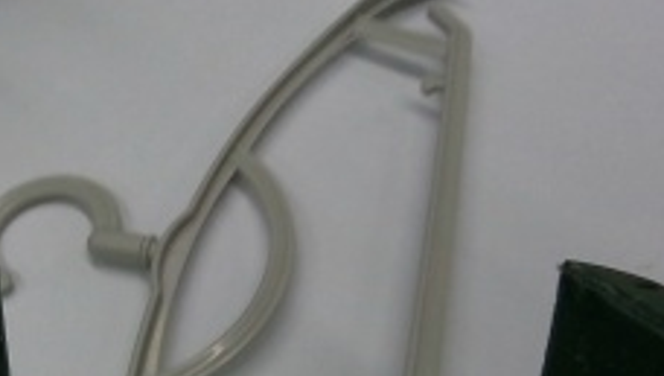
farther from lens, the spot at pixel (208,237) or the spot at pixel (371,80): The spot at pixel (371,80)
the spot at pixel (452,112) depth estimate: 0.29 m
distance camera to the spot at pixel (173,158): 0.28 m
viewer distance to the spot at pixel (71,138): 0.28 m
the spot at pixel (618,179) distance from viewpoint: 0.28 m
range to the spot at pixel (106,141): 0.28 m
